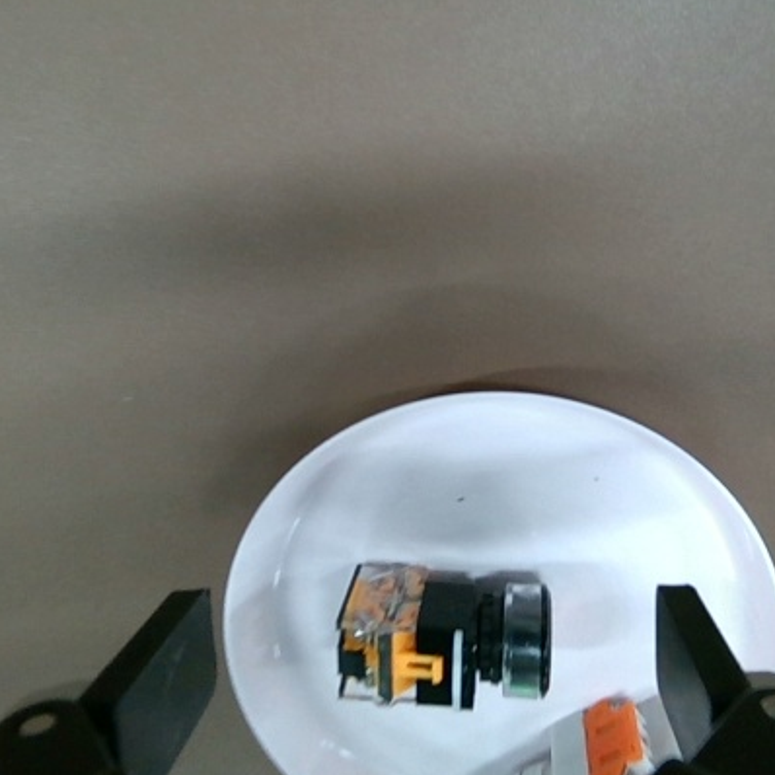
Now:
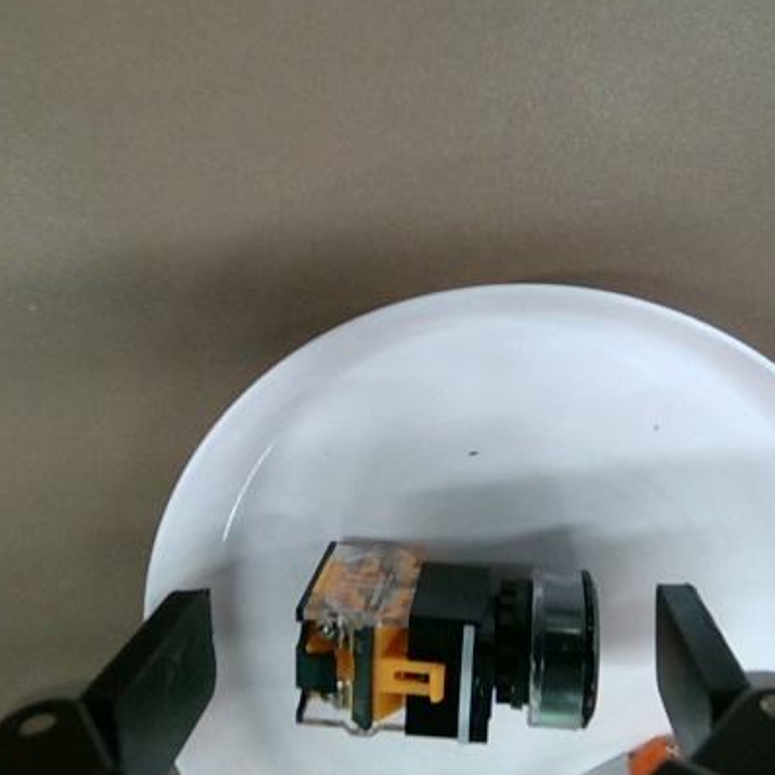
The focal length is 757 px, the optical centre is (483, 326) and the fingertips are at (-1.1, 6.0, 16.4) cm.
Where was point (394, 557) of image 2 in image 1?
[404, 576]
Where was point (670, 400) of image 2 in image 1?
[608, 460]
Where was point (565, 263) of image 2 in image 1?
[535, 354]
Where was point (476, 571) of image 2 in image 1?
[464, 588]
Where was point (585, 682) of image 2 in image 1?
[541, 666]
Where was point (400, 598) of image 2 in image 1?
[409, 610]
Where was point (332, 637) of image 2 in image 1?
[361, 640]
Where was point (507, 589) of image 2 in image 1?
[486, 600]
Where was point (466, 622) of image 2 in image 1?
[456, 627]
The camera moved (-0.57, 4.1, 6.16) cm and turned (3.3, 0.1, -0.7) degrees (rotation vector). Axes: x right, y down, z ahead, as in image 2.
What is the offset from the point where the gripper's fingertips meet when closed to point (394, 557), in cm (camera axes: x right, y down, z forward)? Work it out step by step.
Same point in image 1: (404, 576)
Lens distortion: small
With the camera's turn undone = (404, 576) rotated by (-3.3, -0.1, 0.7) degrees = (398, 624)
Disparity in y = 624 - 557 = 67 px
Pixels from centre = 624 - 326 = 298 px
Depth = (focal length * move down - pixels from centre * move ahead) / disparity = (757 * 4.1 - 298 * 6.16) / 67 = (3103.7 - 1835.68) / 67 = 1268.02 / 67 = 18.9 cm
Right of the camera = (x - centre x) * depth / focal length = (394 - 483) * 18.9 / 757 = -2.2 cm
Down from the camera = (y - centre y) * depth / focal length = (557 - 326) * 18.9 / 757 = 5.8 cm
From the fingertips = (right, down, depth) - fingertips = (-2.2, 5.8, 18.9) - (-1.1, 6.0, 16.4) = (-1.1, -0.2, 2.5) cm
Between the fingers? no
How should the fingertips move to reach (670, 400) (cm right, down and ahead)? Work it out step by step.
Same point in image 1: (608, 460)
Lens distortion: small
With the camera's turn undone = (608, 460) rotated by (-3.3, -0.1, 0.7) degrees = (606, 507)
Disparity in y = 507 - 400 = 107 px
Pixels from centre = 507 - 326 = 181 px
Depth = (focal length * move down - pixels from centre * move ahead) / disparity = (757 * 4.1 - 181 * 6.16) / 107 = (3103.7 - 1114.96) / 107 = 1988.74 / 107 = 18.6 cm
Right of the camera = (x - centre x) * depth / focal length = (670 - 483) * 18.6 / 757 = 4.6 cm
Down from the camera = (y - centre y) * depth / focal length = (400 - 326) * 18.6 / 757 = 1.8 cm
From the fingertips = (right, down, depth) - fingertips = (4.6, 1.8, 18.6) - (-1.1, 6.0, 16.4) = (5.7, -4.2, 2.2) cm
Between the fingers? no
